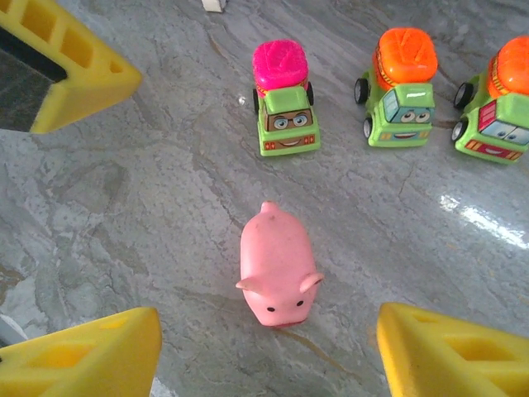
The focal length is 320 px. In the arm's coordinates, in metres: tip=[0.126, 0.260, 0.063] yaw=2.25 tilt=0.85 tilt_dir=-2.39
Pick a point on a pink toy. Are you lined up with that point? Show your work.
Pink toy: pixel (279, 61)
Spot straight below the gripper: (275, 325)
Gap right in the image: about 0.006 m
Gap up in the image: about 0.111 m
Image right, in the arm's axes = (cos(yaw), sin(yaw)) = (cos(2.25), sin(2.25)) = (-0.628, 0.778)
Image up, in the arm's axes = (-sin(yaw), cos(yaw)) = (-0.778, -0.628)
Move = gap right * image right + gap up * image up = 0.006 * (-0.628, 0.778) + 0.111 * (-0.778, -0.628) = (-0.090, -0.065) m
Goal = tip + move = (0.126, 0.260) + (-0.090, -0.065) = (0.036, 0.195) m
Distance to move = sqrt((-0.090)^2 + (-0.065)^2) = 0.111 m
Lined up (within 0.02 m)? 0.111 >= 0.02, so no
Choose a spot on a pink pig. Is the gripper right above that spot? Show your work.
Pink pig: pixel (279, 277)
Spot straight below the gripper: (275, 325)
Gap right in the image: about 0.003 m
Gap up in the image: about 0.016 m
Image right, in the arm's axes = (cos(yaw), sin(yaw)) = (cos(2.25), sin(2.25)) = (-0.628, 0.778)
Image up, in the arm's axes = (-sin(yaw), cos(yaw)) = (-0.778, -0.628)
Move = gap right * image right + gap up * image up = 0.003 * (-0.628, 0.778) + 0.016 * (-0.778, -0.628) = (-0.014, -0.008) m
Goal = tip + move = (0.126, 0.260) + (-0.014, -0.008) = (0.112, 0.252) m
Distance to move = sqrt((-0.014)^2 + (-0.008)^2) = 0.016 m
Lined up (within 0.02 m)? 0.016 < 0.02, so yes
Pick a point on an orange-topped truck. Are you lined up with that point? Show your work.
Orange-topped truck: pixel (395, 90)
Spot straight below the gripper: (275, 325)
Gap right in the image: about 0.057 m
Gap up in the image: about 0.096 m
Image right, in the arm's axes = (cos(yaw), sin(yaw)) = (cos(2.25), sin(2.25)) = (-0.628, 0.778)
Image up, in the arm's axes = (-sin(yaw), cos(yaw)) = (-0.778, -0.628)
Move = gap right * image right + gap up * image up = 0.057 * (-0.628, 0.778) + 0.096 * (-0.778, -0.628) = (-0.110, -0.016) m
Goal = tip + move = (0.126, 0.260) + (-0.110, -0.016) = (0.016, 0.244) m
Distance to move = sqrt((-0.110)^2 + (-0.016)^2) = 0.111 m
Lined up (within 0.02 m)? 0.111 >= 0.02, so no
